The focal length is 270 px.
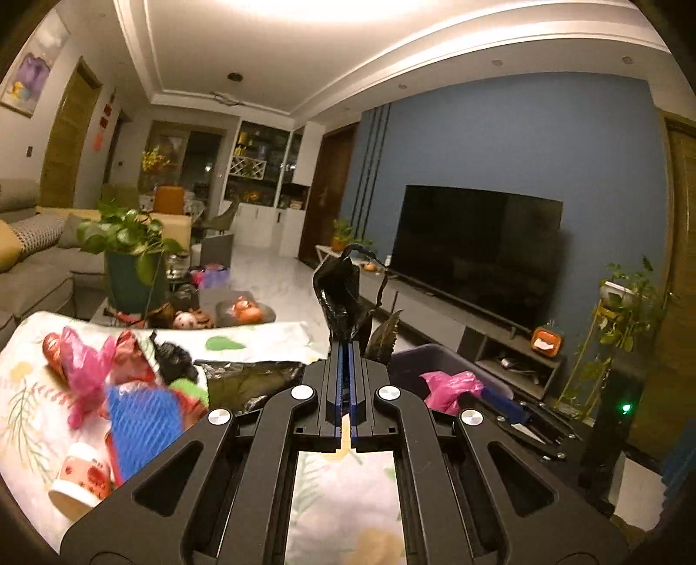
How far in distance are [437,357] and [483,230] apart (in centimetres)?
142.0

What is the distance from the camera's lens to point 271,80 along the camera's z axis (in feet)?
9.125

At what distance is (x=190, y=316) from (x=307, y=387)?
0.702 m

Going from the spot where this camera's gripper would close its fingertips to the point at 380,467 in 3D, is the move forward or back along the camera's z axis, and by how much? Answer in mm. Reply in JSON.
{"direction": "forward", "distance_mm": 123}

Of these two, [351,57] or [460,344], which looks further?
[351,57]

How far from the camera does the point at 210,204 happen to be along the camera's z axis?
13.630 feet

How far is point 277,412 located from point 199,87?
15.548 feet

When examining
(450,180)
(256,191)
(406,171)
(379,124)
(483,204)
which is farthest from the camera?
(256,191)

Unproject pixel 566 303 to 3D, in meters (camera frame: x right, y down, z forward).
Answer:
(1.364, 0.158, 1.212)

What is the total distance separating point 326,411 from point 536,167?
200.7 centimetres

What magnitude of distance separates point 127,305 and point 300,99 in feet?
13.497

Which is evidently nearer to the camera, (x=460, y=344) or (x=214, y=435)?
(x=214, y=435)

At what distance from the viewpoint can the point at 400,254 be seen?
2.294 meters

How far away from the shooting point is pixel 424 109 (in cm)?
223.7

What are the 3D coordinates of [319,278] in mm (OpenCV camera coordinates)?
(-13, 0, 131)

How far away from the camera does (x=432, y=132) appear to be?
2149 millimetres

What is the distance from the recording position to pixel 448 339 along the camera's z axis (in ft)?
5.010

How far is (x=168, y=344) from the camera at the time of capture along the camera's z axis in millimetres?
315

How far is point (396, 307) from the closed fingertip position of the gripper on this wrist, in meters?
1.852

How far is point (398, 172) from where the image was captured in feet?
8.380

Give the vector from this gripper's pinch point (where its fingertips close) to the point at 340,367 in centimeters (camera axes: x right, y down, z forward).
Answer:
(-0.2, 0.0, -3.1)

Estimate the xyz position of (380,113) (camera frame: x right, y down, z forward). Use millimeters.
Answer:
(435, -2067, 2841)

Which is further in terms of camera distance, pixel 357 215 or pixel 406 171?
pixel 357 215

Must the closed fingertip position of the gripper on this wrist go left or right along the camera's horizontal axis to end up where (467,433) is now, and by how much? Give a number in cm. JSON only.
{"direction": "right", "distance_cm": 3.5}

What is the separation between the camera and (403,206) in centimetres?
227.6

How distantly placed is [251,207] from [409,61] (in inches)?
141.32

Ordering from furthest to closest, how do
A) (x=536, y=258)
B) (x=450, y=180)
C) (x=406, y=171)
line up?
(x=406, y=171)
(x=450, y=180)
(x=536, y=258)
